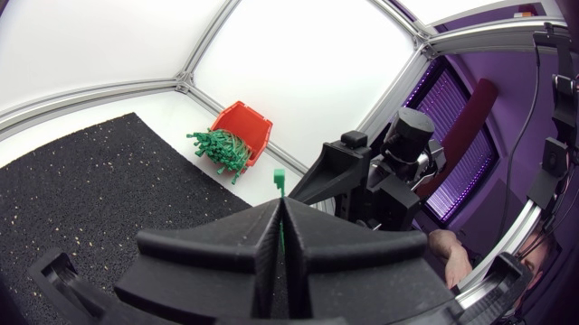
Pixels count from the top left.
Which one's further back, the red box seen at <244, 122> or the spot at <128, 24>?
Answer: The red box seen at <244, 122>
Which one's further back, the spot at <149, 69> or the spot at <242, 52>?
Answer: The spot at <242, 52>
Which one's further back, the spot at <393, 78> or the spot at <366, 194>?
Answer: The spot at <393, 78>
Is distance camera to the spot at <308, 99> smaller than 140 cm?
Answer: Yes
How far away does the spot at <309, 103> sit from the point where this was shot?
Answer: 76.1 cm
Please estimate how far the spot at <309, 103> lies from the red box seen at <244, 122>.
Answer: 25.9 cm
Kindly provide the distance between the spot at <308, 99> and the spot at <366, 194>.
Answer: 60.0 cm
